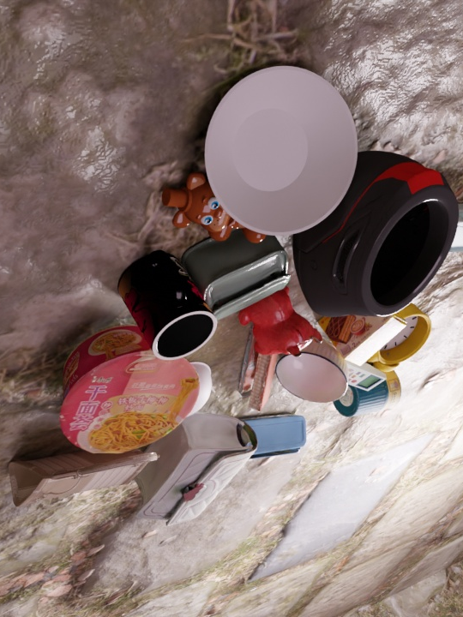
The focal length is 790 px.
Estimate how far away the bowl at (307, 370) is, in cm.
125.9
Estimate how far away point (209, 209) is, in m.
0.840
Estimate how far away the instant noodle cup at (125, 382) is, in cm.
99.7
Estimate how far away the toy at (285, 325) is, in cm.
107.3
